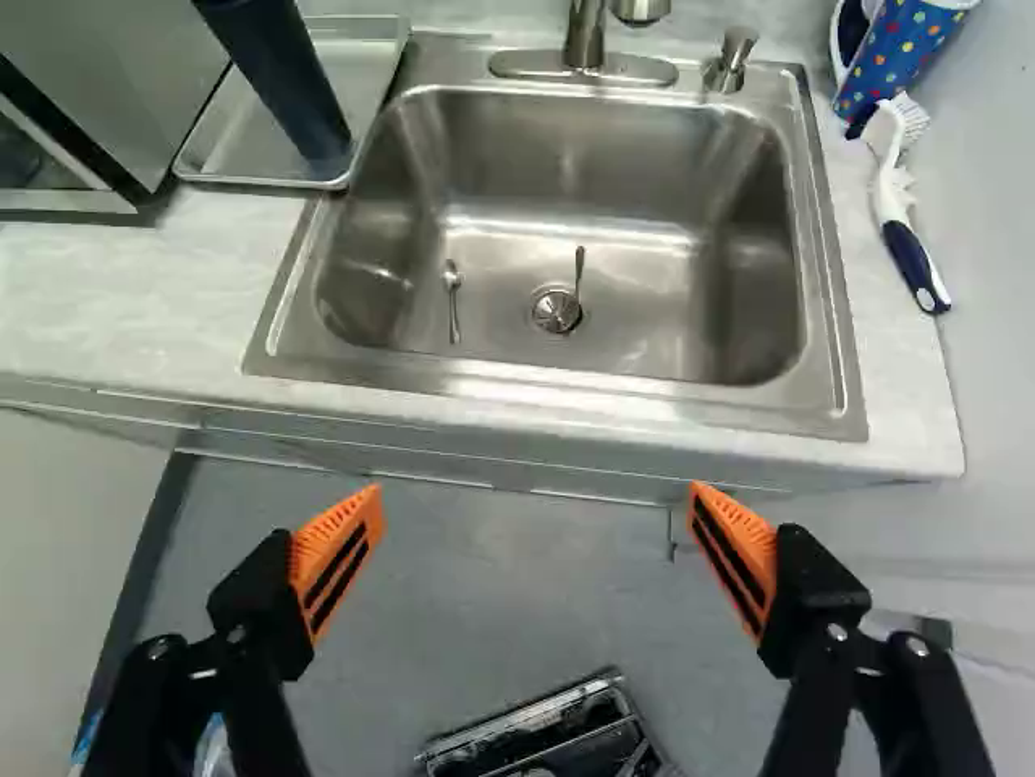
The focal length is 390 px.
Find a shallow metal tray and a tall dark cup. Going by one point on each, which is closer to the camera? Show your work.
Shallow metal tray: pixel (223, 144), depth ≈ 50.0 cm
Tall dark cup: pixel (278, 73), depth ≈ 39.4 cm
Compare the depths: 39.4 < 50.0
Answer: tall dark cup
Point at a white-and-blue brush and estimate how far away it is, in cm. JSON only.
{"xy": [898, 209], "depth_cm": 42.6}
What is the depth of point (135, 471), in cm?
108.7
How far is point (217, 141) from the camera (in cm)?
50.2
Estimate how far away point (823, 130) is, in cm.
48.6
